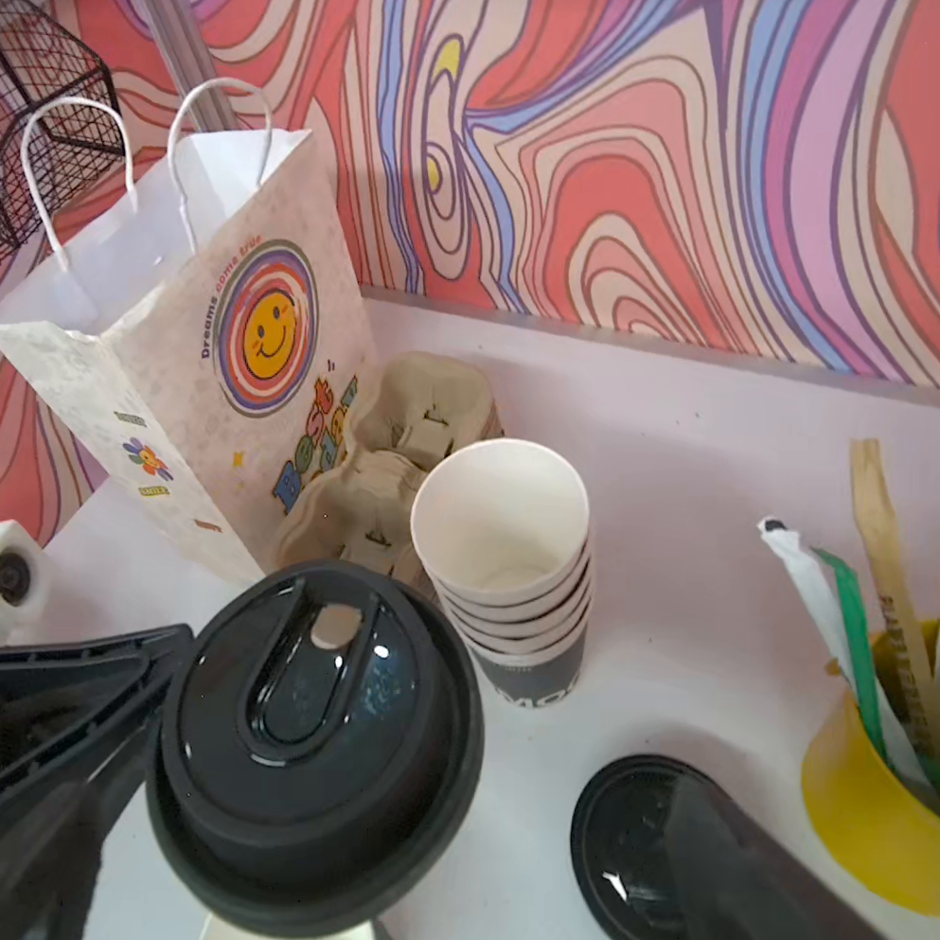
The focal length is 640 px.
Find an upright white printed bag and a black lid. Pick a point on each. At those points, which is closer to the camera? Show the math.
Upright white printed bag: at (194, 334), depth ≈ 38.8 cm
Black lid: at (322, 746), depth ≈ 15.1 cm
Comparison: 15.1 < 38.8
Closer to the camera: black lid
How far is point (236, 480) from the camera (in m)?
0.455
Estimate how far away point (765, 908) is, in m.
0.076
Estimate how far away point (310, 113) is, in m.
0.691
